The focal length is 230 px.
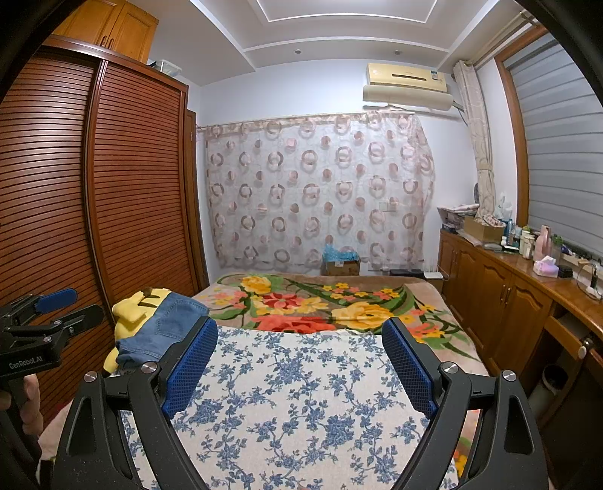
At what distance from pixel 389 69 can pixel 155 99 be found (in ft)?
6.04

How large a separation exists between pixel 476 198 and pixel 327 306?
183.3cm

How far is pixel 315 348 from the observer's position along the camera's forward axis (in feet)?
1.67

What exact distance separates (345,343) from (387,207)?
1797 mm

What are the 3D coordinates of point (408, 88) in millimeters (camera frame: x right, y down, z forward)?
(979, -1516, 1495)

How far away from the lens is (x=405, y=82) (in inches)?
57.47

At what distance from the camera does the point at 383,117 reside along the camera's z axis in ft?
5.82

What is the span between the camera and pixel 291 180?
2064 millimetres

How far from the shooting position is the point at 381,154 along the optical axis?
1888 mm

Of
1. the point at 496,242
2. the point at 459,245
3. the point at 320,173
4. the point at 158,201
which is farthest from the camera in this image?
the point at 320,173

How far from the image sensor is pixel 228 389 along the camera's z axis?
15.29 inches

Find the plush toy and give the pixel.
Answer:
(130, 307)

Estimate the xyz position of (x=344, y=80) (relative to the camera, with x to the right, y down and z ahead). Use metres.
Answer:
(0.443, -1.695, 1.709)

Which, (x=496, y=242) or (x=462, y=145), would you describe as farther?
(x=462, y=145)

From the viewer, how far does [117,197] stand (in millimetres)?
752

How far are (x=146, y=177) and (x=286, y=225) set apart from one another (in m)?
1.42

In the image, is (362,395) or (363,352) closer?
(362,395)

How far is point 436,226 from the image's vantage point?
1.99 metres
